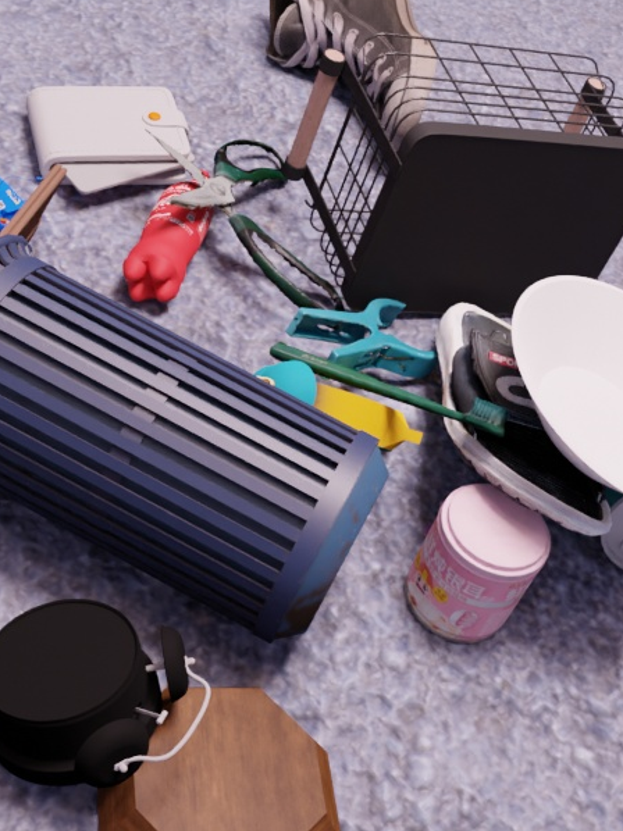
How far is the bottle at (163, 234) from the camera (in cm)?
91.6
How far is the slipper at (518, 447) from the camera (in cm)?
82.3
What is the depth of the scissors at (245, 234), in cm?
94.5
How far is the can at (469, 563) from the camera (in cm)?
75.5
